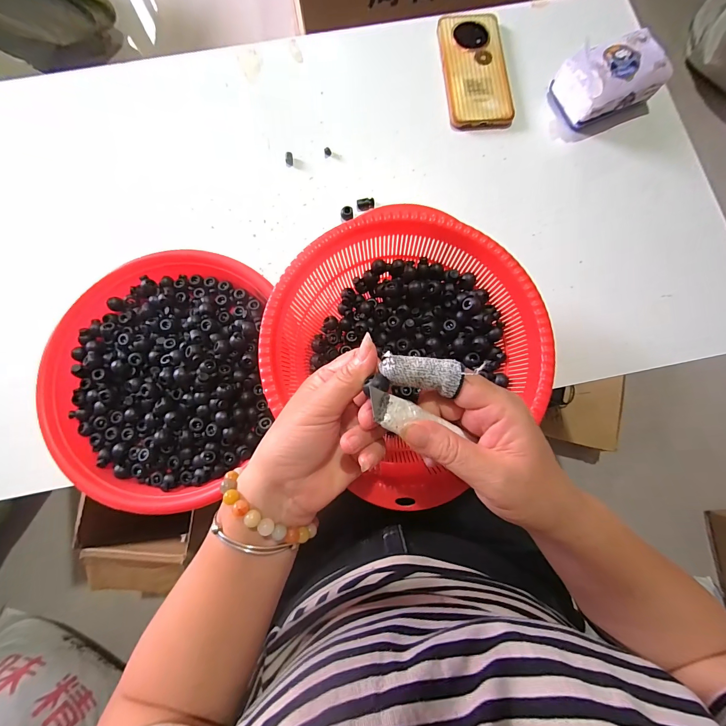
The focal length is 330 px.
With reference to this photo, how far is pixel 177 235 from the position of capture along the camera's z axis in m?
0.395

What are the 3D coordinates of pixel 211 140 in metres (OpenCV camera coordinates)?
(-0.186, -0.272, 0.409)

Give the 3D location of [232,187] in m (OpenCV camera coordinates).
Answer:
(-0.155, -0.209, 0.397)

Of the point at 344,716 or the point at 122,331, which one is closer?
the point at 344,716

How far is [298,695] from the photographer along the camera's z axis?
6.83 inches

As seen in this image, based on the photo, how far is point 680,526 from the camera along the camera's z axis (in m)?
0.887

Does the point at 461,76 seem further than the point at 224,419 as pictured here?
Yes

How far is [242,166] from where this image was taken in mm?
401

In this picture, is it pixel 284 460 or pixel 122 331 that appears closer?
pixel 284 460

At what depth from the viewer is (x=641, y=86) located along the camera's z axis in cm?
38.1

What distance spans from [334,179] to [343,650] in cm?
43.6

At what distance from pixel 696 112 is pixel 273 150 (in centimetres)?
130.2

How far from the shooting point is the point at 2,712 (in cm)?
52.0

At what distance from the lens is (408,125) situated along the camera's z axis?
411mm

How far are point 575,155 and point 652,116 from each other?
11.0 centimetres

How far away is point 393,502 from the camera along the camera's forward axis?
25.0 cm

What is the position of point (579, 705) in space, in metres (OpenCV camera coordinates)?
(0.101, 0.160, 0.155)

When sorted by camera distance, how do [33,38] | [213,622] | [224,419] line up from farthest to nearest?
1. [33,38]
2. [224,419]
3. [213,622]

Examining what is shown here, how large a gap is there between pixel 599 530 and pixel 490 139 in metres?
0.430

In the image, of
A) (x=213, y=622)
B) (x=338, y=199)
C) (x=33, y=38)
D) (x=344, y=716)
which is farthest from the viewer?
(x=33, y=38)

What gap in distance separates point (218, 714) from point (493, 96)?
25.35 inches

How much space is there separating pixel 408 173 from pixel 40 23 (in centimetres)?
120.2

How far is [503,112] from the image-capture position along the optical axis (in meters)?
0.406
